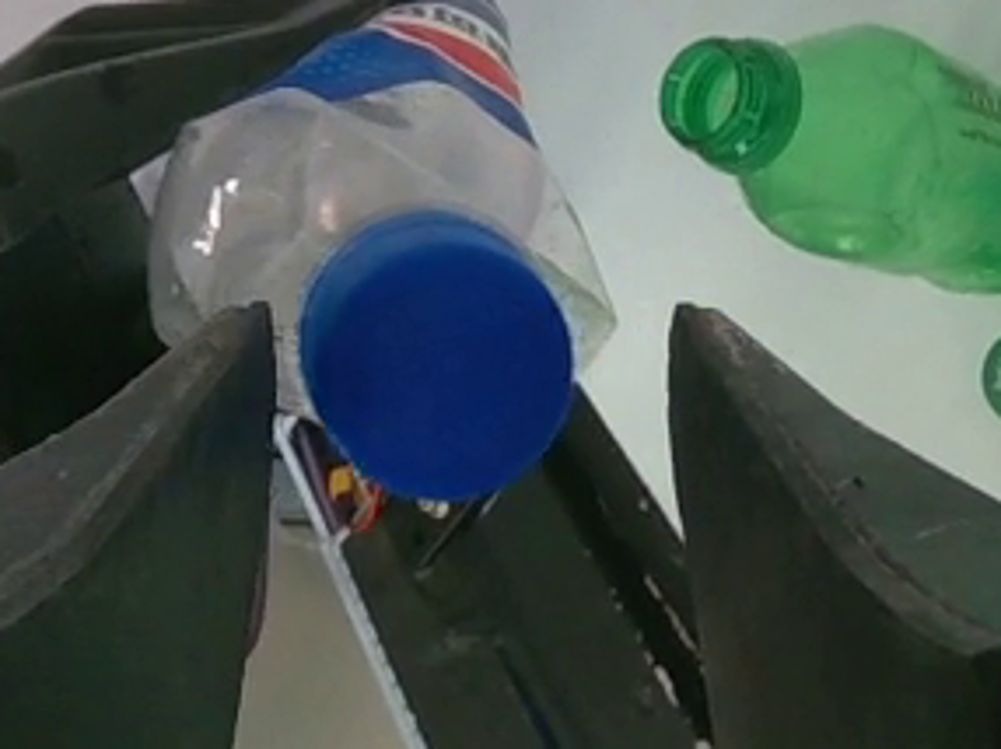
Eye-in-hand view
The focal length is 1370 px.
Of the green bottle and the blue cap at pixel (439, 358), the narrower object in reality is the blue cap.
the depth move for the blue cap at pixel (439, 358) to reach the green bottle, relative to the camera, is farther
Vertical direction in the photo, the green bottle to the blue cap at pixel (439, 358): down.
